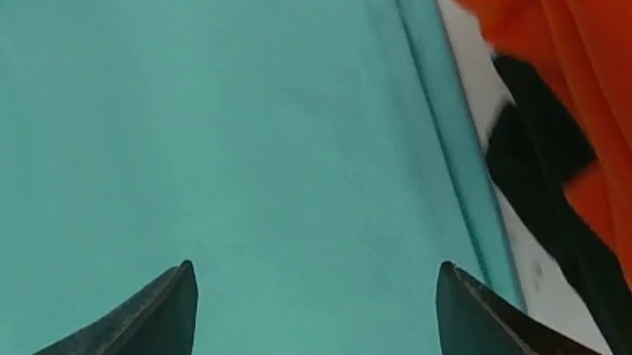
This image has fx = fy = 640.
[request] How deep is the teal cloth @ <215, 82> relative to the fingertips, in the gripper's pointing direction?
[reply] 0.117 m
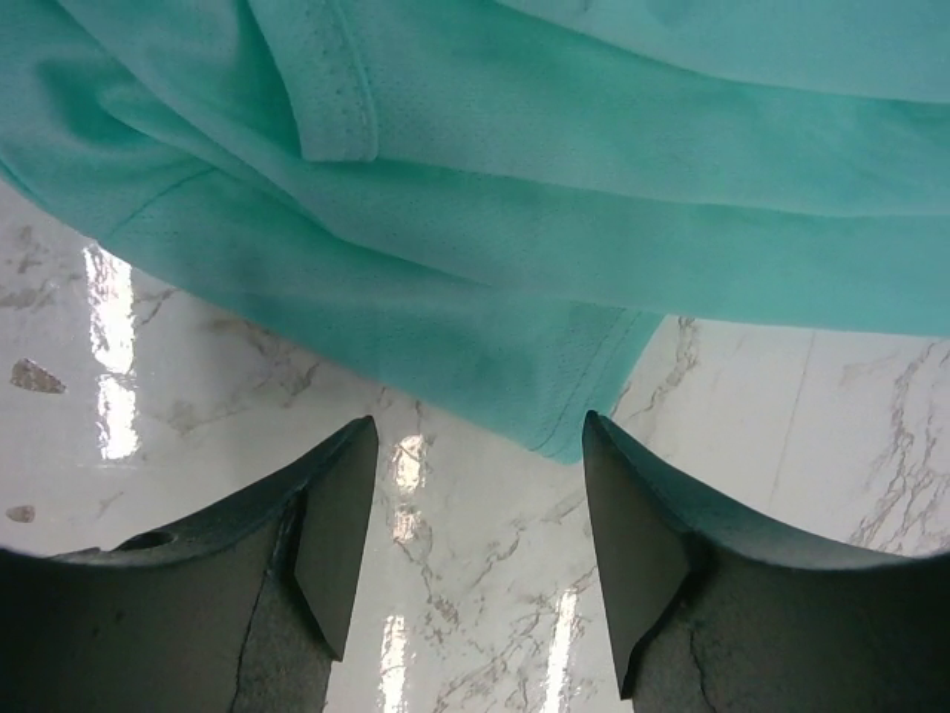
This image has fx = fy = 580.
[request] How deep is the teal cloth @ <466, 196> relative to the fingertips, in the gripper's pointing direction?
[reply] 0.036 m
